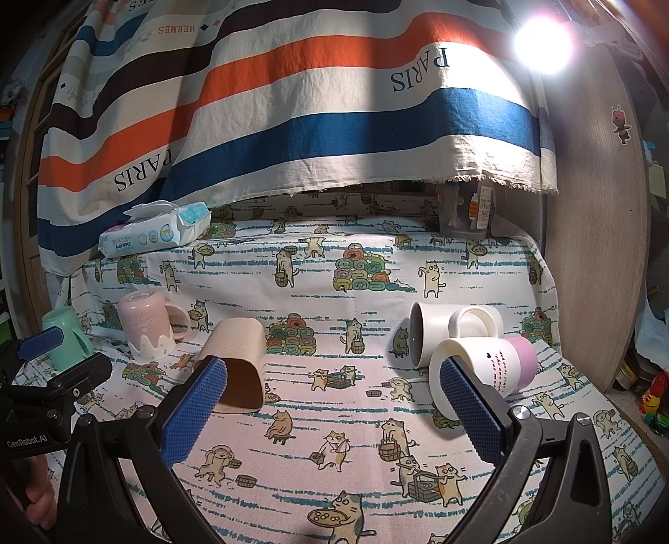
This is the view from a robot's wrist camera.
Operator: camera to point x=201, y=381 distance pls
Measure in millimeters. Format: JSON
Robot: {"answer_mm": 85}
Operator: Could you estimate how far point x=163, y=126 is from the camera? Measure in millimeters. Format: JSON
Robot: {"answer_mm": 318}
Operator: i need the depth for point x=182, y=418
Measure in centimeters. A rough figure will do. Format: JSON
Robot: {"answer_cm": 7}
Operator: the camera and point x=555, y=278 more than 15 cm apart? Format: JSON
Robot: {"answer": true}
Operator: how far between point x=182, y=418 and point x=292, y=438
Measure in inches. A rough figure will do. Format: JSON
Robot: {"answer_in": 6}
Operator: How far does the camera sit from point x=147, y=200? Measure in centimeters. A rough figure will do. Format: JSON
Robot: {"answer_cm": 39}
